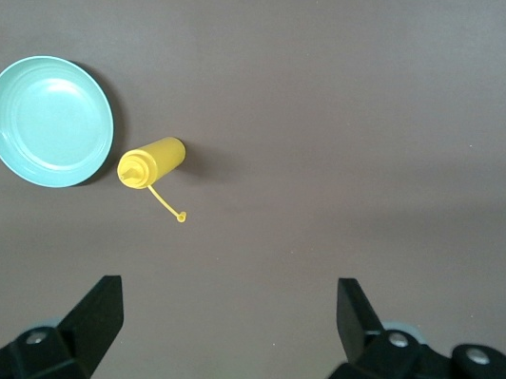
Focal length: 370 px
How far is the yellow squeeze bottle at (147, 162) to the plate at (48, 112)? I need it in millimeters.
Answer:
251 millimeters
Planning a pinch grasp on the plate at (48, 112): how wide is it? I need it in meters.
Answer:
0.201 meters
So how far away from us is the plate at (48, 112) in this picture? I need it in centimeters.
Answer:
56.7 centimeters
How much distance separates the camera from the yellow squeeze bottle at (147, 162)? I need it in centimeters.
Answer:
42.9 centimeters
